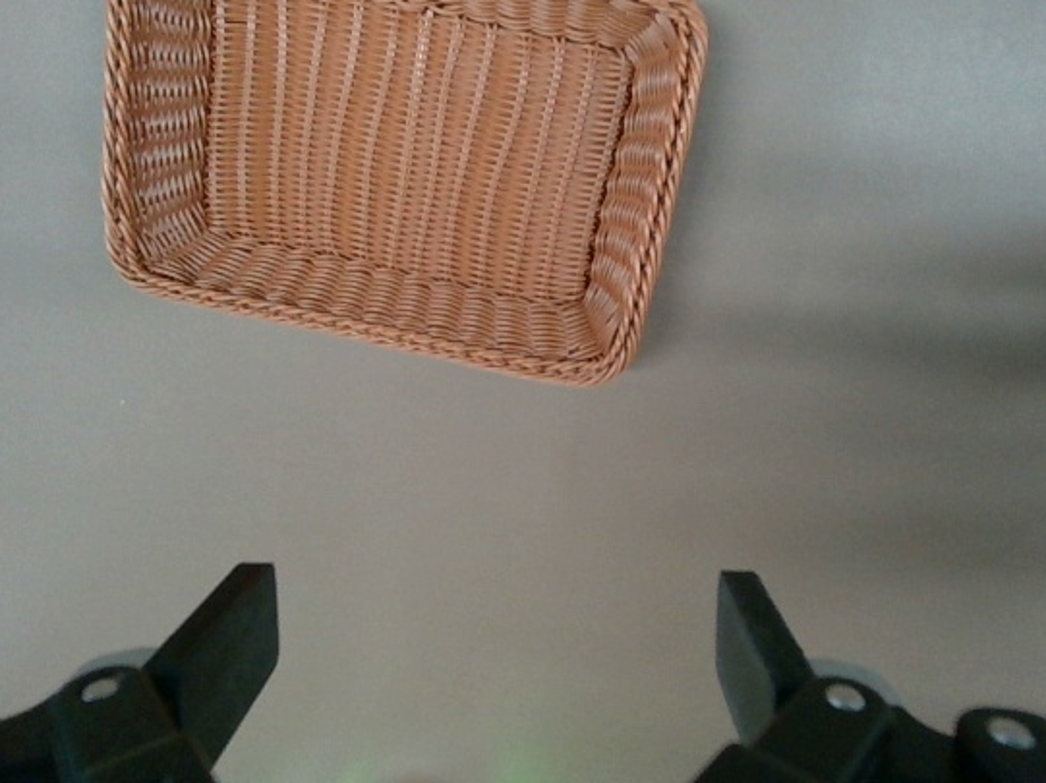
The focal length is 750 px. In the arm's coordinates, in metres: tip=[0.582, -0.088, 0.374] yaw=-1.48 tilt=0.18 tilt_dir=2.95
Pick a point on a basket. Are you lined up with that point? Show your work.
Basket: pixel (395, 126)
Spot straight below the gripper: (555, 279)
Error right in the image ≈ -0.105 m
Error up in the image ≈ 0.107 m
Image right, in the arm's axes = (cos(yaw), sin(yaw)) = (cos(-1.48), sin(-1.48)) = (0.091, -0.996)
Image up, in the arm's axes = (-sin(yaw), cos(yaw)) = (0.996, 0.091)
Move = error right · image right + error up · image up = -0.105 · (0.091, -0.996) + 0.107 · (0.996, 0.091) = (0.097, 0.114) m
New position = tip + move = (0.582, -0.088) + (0.097, 0.114) = (0.679, 0.026) m
Length of the move = √(0.097² + 0.114²) = 0.150 m
Lined up (within 0.02 m)? 0.150 ≥ 0.02, so no
